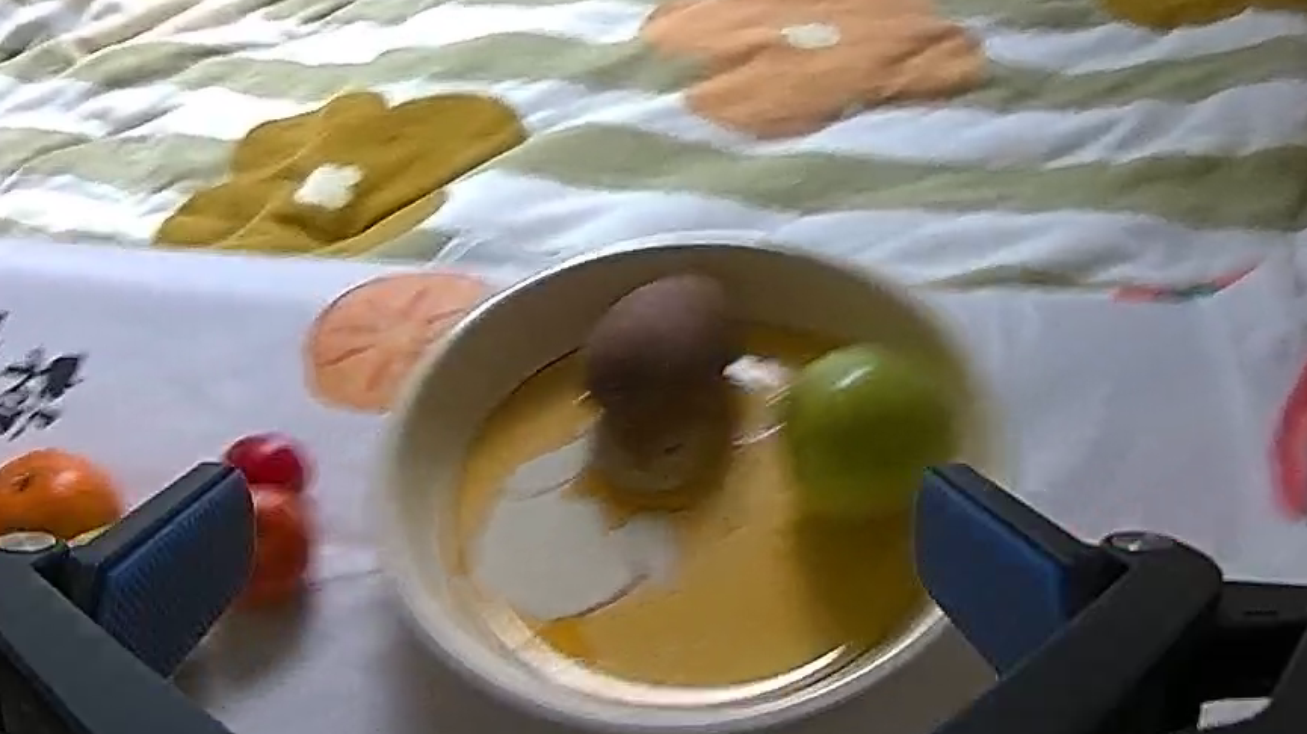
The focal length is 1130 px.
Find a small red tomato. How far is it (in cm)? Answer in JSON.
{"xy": [278, 465], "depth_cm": 38.0}
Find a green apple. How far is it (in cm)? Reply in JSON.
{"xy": [866, 417], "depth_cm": 32.0}
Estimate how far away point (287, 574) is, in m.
0.346
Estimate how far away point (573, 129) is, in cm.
87.2
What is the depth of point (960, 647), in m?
0.307
